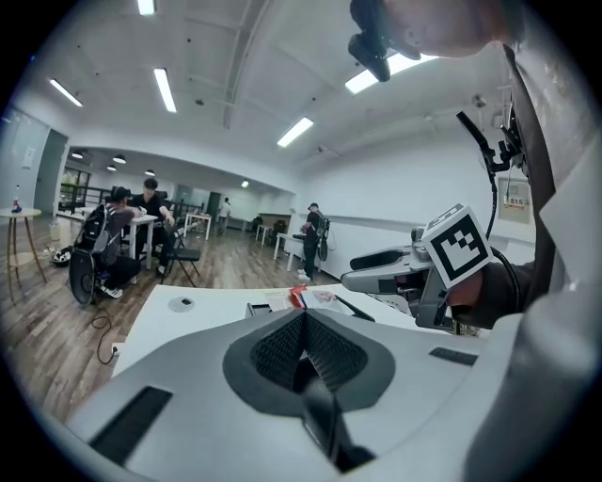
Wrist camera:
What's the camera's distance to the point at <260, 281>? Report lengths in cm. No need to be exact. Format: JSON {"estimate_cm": 222}
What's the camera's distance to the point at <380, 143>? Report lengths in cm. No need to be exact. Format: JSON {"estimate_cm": 239}
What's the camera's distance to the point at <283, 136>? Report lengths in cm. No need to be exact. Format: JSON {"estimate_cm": 260}
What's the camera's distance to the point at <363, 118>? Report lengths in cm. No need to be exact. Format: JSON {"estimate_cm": 207}
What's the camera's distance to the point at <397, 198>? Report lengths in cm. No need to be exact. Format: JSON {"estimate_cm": 212}
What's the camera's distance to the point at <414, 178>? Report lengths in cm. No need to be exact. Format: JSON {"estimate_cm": 188}
